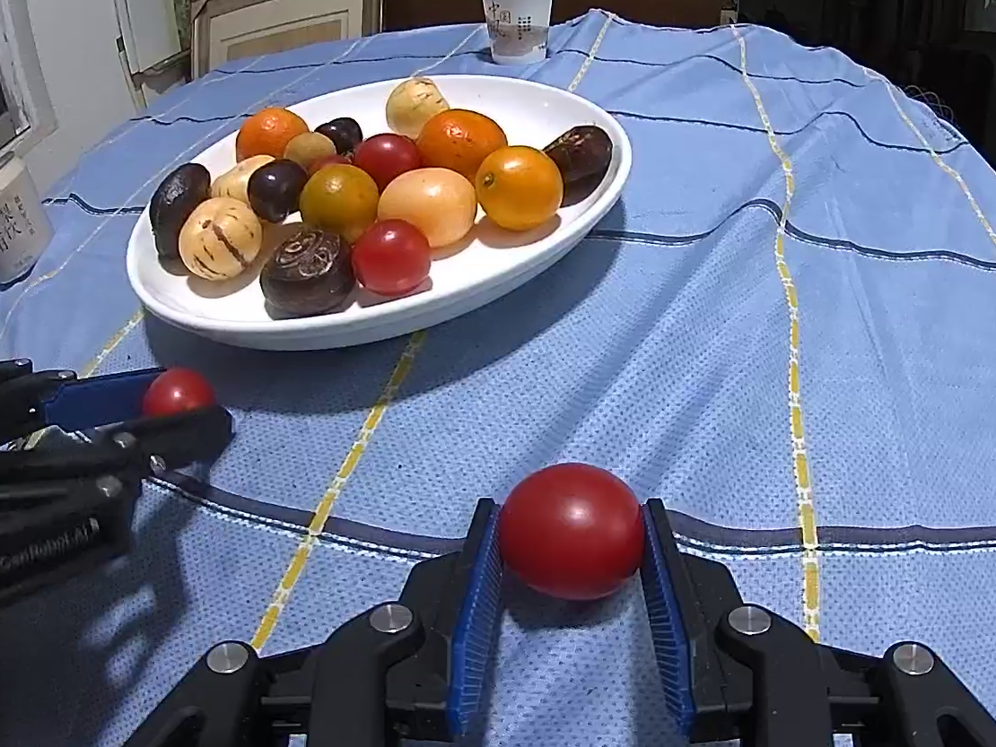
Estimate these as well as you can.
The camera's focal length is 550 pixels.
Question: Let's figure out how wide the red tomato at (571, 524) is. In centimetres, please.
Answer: 3.1 cm

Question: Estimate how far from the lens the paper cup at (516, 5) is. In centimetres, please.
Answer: 41.8 cm

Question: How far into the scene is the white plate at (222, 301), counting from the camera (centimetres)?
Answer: 20.8 cm

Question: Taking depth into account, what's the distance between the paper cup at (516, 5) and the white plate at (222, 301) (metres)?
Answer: 0.382 m

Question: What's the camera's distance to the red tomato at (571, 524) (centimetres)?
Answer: 10.7 cm

